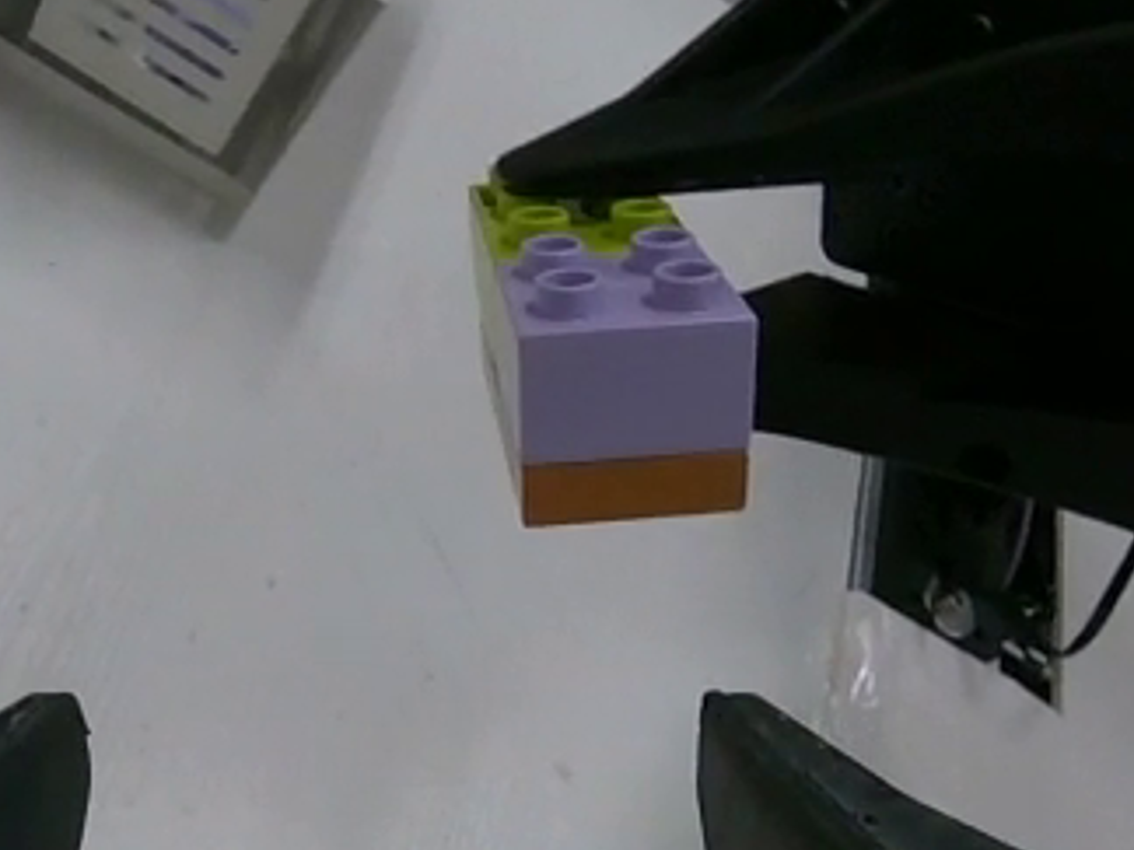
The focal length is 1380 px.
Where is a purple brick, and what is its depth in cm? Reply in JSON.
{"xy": [631, 341], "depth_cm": 17.8}
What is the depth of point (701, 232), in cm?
63.7
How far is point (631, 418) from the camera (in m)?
0.183
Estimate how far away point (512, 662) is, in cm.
49.5
